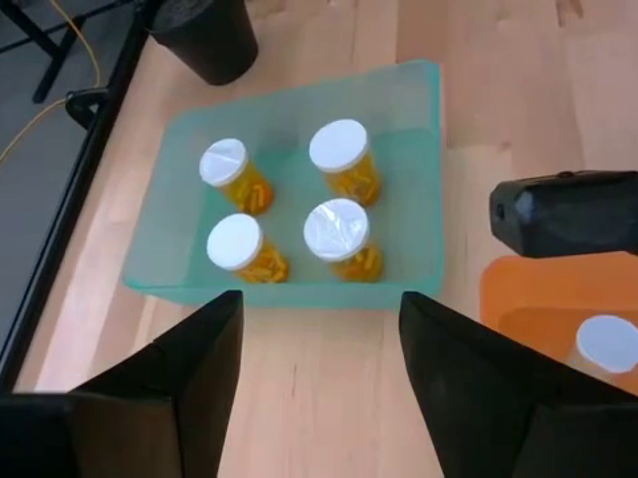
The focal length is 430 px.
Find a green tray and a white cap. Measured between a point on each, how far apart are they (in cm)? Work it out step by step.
Green tray: at (291, 199), depth ≈ 40.2 cm
White cap: at (610, 341), depth ≈ 20.2 cm
Offset in the image plane ≈ 17.1 cm
Depth offset = 40.2 - 20.2 = 20.0 cm
Distance = √(offset in the image plane² + depth offset²) = √(17.1² + 20.0²) = 26.3 cm
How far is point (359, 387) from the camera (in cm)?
30.3
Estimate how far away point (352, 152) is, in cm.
31.4
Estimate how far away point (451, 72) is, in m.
0.39
